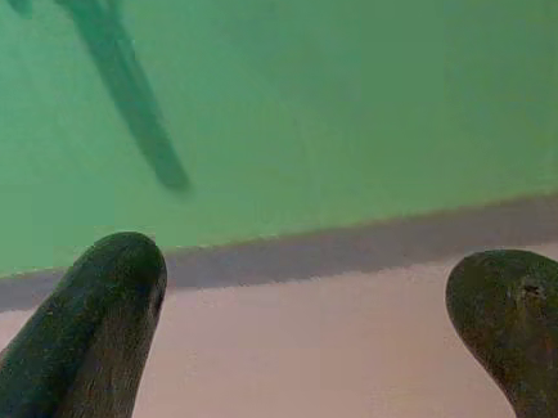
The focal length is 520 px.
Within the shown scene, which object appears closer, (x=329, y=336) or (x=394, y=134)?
(x=394, y=134)

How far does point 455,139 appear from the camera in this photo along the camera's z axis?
0.825ft

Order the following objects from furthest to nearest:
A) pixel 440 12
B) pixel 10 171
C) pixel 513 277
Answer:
pixel 10 171
pixel 440 12
pixel 513 277

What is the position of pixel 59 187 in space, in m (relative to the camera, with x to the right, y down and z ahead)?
(-0.122, -0.012, 0.291)

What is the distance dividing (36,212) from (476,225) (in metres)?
0.250

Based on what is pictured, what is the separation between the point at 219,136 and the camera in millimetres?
263

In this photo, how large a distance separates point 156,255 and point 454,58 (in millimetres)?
181

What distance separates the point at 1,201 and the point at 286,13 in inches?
7.72

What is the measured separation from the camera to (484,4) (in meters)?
0.215

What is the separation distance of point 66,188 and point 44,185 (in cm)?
1.2

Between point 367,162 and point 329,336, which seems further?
point 329,336

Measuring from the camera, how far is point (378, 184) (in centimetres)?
27.0

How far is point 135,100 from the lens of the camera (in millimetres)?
255

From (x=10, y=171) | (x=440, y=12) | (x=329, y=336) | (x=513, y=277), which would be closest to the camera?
(x=513, y=277)

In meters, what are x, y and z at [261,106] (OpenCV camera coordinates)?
(-0.008, -0.048, 0.250)

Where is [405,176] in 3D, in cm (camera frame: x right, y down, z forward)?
(6.4, -1.6, 26.6)

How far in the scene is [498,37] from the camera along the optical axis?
22.2 cm

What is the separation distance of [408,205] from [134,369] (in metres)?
0.215

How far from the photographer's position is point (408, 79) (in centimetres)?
23.6

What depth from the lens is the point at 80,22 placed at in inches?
9.25

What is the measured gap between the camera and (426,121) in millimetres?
247

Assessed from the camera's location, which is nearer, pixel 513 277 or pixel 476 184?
pixel 513 277

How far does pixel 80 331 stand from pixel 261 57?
0.623ft
